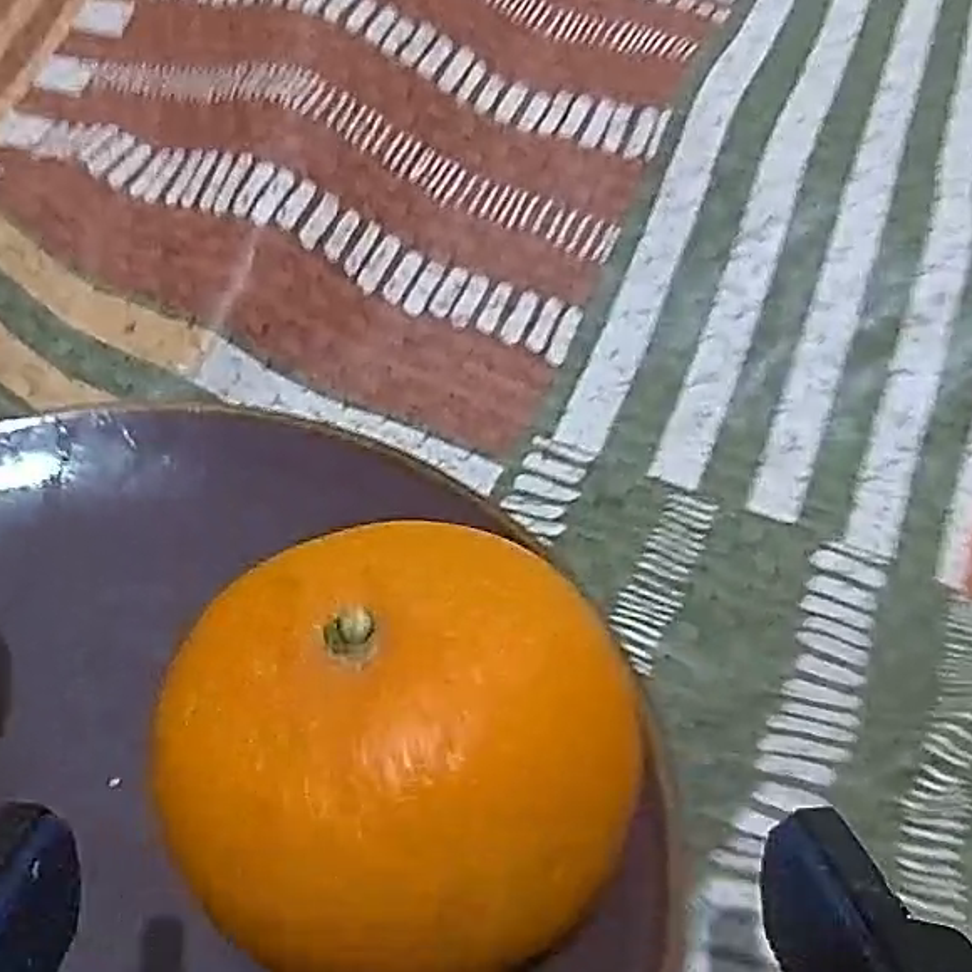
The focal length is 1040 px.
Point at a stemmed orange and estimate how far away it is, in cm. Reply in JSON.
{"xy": [396, 760], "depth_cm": 12.1}
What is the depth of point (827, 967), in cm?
9.0
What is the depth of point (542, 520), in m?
0.22
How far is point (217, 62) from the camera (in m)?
0.27
